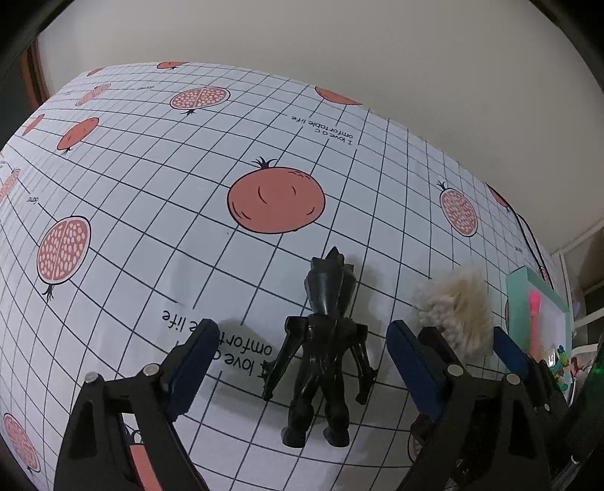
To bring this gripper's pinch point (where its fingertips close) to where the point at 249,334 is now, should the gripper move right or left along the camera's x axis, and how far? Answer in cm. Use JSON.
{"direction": "left", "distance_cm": 2.8}

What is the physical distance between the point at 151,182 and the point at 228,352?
0.137 meters

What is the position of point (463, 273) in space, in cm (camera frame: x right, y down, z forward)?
(12.1, 0.9, 14.2)

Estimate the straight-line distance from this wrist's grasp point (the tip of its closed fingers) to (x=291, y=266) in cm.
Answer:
3.4

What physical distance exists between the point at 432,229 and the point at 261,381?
185 millimetres

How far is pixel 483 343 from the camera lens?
127 millimetres

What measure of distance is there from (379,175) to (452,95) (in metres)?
0.204

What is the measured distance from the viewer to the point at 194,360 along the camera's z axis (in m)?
0.077

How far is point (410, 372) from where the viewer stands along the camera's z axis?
0.269ft

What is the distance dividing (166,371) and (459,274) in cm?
18.4

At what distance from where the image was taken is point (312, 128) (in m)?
0.205

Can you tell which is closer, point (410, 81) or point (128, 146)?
point (128, 146)

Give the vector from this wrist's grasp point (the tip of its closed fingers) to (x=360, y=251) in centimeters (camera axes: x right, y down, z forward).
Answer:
(4.1, -4.1, 2.7)

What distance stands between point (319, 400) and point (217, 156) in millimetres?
189

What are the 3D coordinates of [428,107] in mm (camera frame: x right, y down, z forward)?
(176, -211, 232)

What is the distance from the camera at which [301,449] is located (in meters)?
0.099

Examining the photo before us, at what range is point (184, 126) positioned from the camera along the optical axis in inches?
6.90

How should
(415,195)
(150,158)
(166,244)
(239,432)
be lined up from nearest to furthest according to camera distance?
(239,432)
(166,244)
(150,158)
(415,195)

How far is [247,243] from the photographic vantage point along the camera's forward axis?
5.62 inches

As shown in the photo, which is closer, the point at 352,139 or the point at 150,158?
the point at 150,158

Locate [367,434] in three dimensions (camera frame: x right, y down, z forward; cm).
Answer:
(4.1, 10.7, 10.9)

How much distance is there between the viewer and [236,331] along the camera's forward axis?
0.395 feet

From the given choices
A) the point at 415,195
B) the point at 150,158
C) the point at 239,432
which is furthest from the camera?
the point at 415,195

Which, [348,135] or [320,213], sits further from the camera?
[348,135]

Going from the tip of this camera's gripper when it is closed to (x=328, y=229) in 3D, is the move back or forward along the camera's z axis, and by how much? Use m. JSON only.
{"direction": "forward", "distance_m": 0.029}

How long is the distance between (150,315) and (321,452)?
128mm

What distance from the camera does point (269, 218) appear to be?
0.153 m
